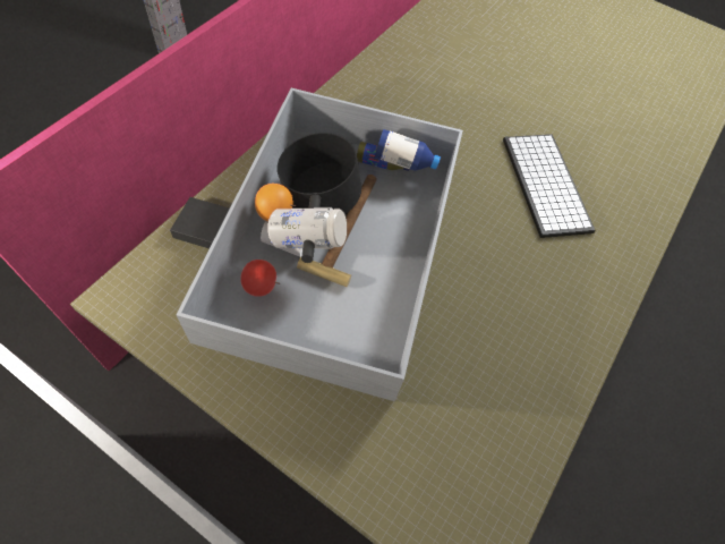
viewer distance to the box at column 198, row 222: 111.9 cm.
camera range to the surface at column 279, row 163: 113.4 cm.
the surface at column 539, row 194 depth from viewpoint: 124.9 cm.
